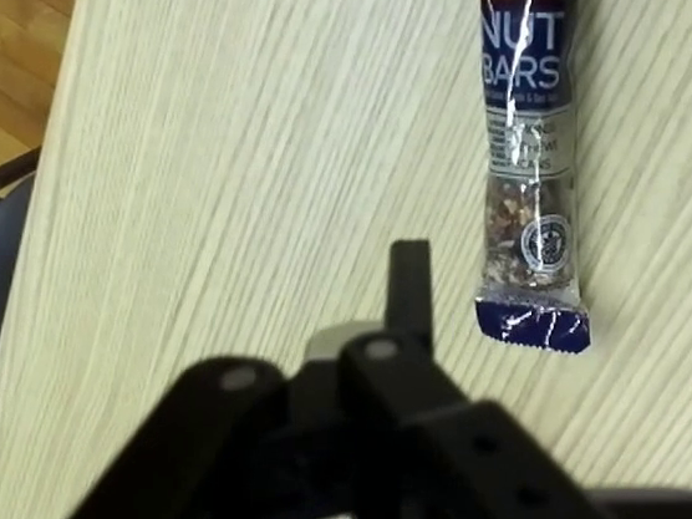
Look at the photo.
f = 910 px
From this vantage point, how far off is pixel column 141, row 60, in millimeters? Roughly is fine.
~404 mm.

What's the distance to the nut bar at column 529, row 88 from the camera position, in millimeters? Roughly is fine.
~294 mm.

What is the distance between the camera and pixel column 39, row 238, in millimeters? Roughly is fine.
~467 mm.

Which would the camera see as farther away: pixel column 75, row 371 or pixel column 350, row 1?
Pixel column 75, row 371.

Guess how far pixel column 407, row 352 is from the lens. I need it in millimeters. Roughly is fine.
~124 mm.

